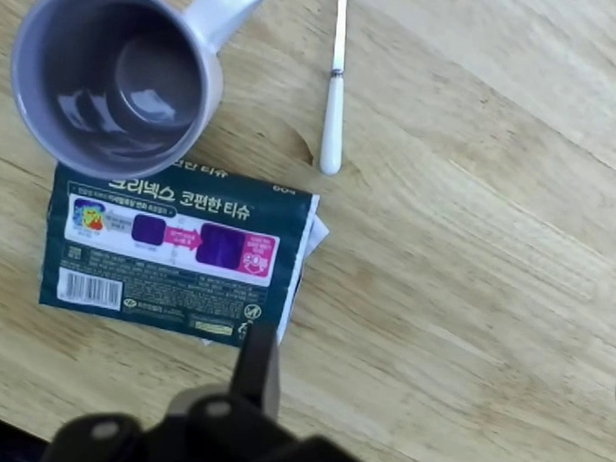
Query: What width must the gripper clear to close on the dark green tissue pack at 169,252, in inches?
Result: About 4.4 inches
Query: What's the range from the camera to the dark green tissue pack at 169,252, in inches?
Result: About 15.7 inches
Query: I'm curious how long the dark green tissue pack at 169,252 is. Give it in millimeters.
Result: About 161 millimeters
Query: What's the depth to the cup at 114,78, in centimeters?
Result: About 38.5 centimeters
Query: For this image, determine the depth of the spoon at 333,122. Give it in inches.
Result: About 16.0 inches
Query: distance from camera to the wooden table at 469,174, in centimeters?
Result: About 42.5 centimeters
